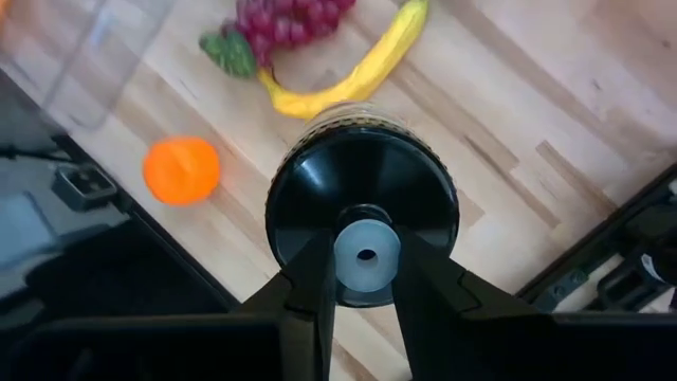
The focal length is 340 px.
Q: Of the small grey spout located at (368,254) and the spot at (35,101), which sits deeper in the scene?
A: the spot at (35,101)
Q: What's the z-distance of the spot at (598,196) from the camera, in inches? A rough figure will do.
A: 13 in
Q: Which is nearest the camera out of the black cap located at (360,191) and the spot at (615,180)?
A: the black cap located at (360,191)
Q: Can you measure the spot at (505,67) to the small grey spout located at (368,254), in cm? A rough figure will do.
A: 31 cm
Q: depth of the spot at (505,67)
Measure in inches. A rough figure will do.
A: 13 in
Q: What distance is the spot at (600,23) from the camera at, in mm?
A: 311 mm
